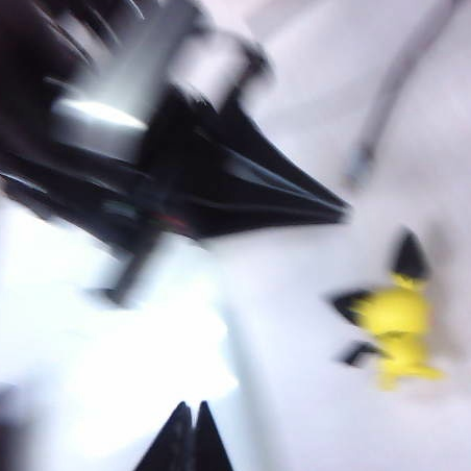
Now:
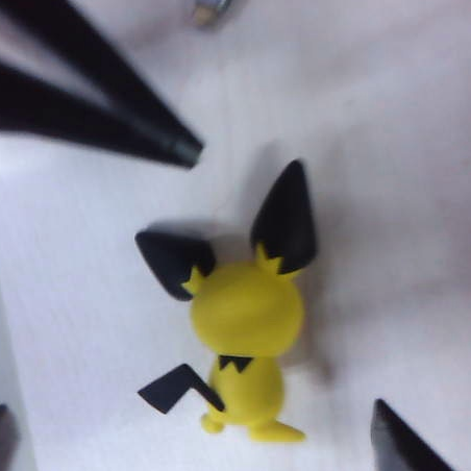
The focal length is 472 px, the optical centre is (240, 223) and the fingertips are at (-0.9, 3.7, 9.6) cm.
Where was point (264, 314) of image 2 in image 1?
[407, 308]
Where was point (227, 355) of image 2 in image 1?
[388, 332]
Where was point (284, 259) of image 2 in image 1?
[414, 279]
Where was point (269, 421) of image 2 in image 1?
[421, 363]
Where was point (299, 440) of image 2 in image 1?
[442, 378]
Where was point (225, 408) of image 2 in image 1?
[393, 358]
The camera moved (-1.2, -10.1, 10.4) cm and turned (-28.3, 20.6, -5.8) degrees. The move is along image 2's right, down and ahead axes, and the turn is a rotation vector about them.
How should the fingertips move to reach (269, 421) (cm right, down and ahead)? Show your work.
In image 1: (421, 363)
Lens distortion: small
Corrected for the turn = (421, 363) rotated by (28.3, -20.6, 5.8) degrees = (236, 129)
Parallax in y = 129 - 421 = -292 px
Pixels from centre = 129 - 223 = -94 px
Depth = (focal length * move down - pixels from centre * move ahead) / parallax = (472 * (-10.1) - (-94) * 10.4) / (-292) = (-4767.2 - (-977.6)) / (-292) = -3789.6 / (-292) = 13.0 cm
Right of the camera = (x - centre x) * depth / focal length = (269 - 240) * 13.0 / 472 = 0.8 cm
Down from the camera = (y - centre y) * depth / focal length = (421 - 223) * 13.0 / 472 = 5.5 cm
From the fingertips = (right, down, depth) - fingertips = (0.8, 5.5, 13.0) - (-0.9, 3.7, 9.6) = (1.7, 1.8, 3.4) cm
If I closed now, would that point be between the fingertips? no
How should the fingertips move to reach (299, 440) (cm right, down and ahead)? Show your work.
In image 1: (442, 378)
Lens distortion: small
Corrected for the turn = (442, 378) rotated by (28.3, -20.6, 5.8) degrees = (251, 143)
Parallax in y = 143 - 440 = -297 px
Pixels from centre = 143 - 223 = -80 px
Depth = (focal length * move down - pixels from centre * move ahead) / parallax = (472 * (-10.1) - (-80) * 10.4) / (-297) = (-4767.2 - (-832)) / (-297) = -3935.2 / (-297) = 13.2 cm
Right of the camera = (x - centre x) * depth / focal length = (299 - 240) * 13.2 / 472 = 1.6 cm
Down from the camera = (y - centre y) * depth / focal length = (440 - 223) * 13.2 / 472 = 6.1 cm
From the fingertips = (right, down, depth) - fingertips = (1.6, 6.1, 13.2) - (-0.9, 3.7, 9.6) = (2.5, 2.4, 3.6) cm
If I closed now, would that point be between the fingertips? no
